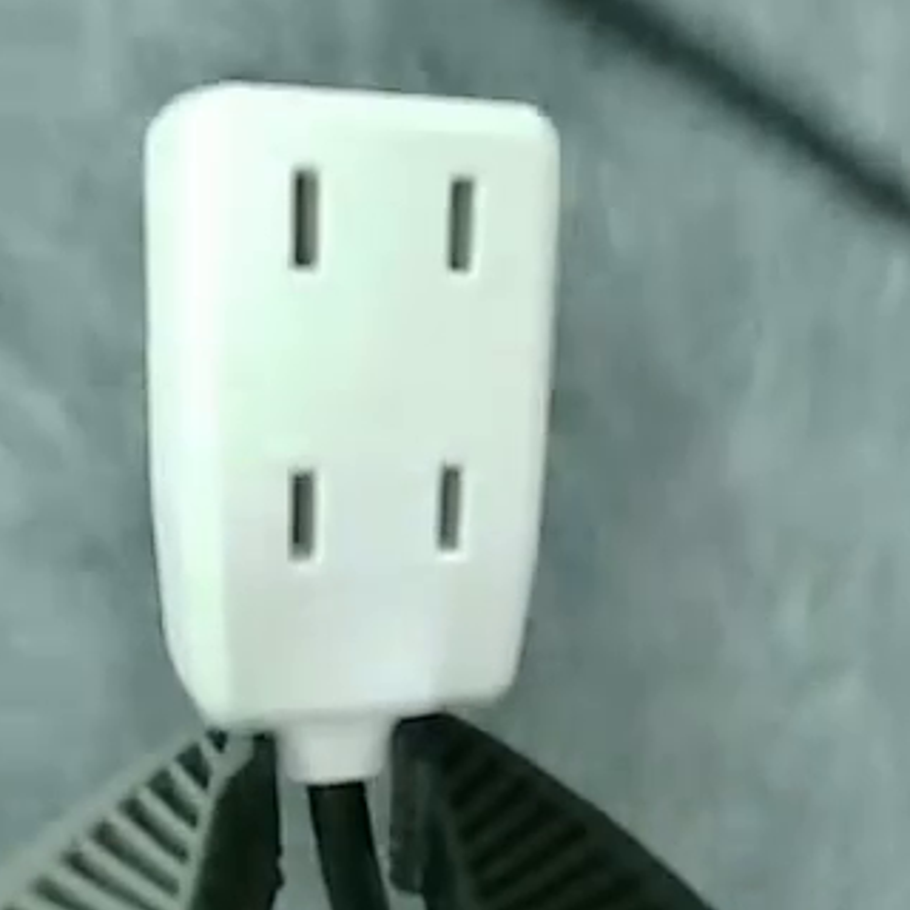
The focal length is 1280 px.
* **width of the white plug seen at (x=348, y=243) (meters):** 0.034
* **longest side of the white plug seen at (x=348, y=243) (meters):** 0.059
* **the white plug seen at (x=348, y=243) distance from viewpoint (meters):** 0.104
